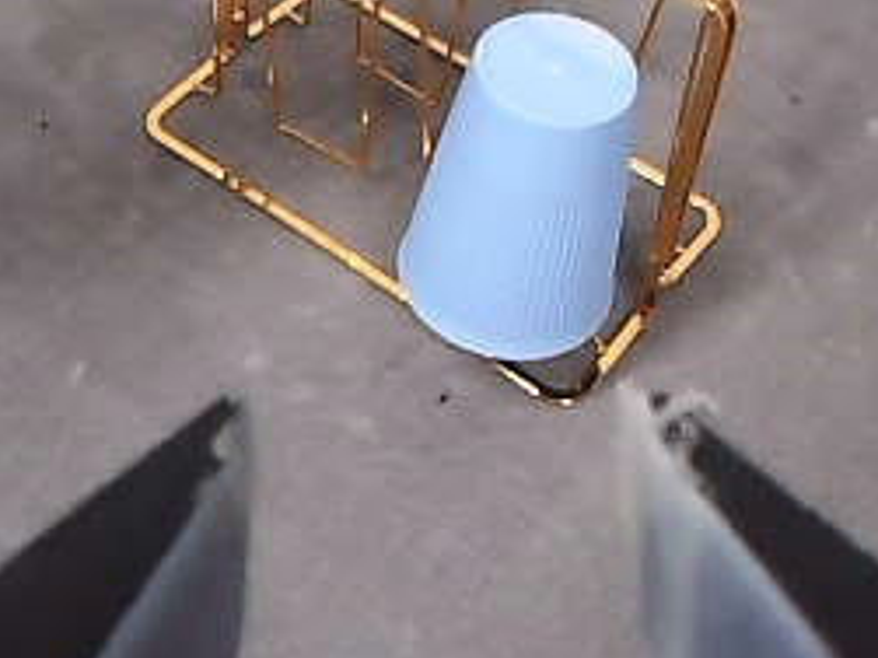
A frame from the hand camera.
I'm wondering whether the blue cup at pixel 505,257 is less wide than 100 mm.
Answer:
Yes
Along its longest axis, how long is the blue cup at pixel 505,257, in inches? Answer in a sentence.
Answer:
The longest visible dimension of the blue cup at pixel 505,257 is 5 in.
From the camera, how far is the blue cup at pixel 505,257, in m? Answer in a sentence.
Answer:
The blue cup at pixel 505,257 has a depth from the camera of 0.54 m.
